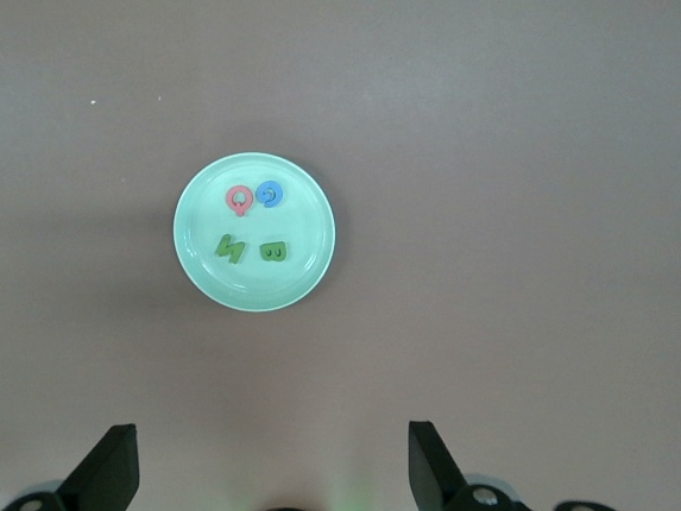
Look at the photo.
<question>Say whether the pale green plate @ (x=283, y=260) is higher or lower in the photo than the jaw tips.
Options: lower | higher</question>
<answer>higher</answer>
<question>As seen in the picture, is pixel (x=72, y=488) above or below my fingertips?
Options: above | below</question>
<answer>below</answer>
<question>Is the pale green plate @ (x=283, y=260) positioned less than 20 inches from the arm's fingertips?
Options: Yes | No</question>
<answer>Yes</answer>
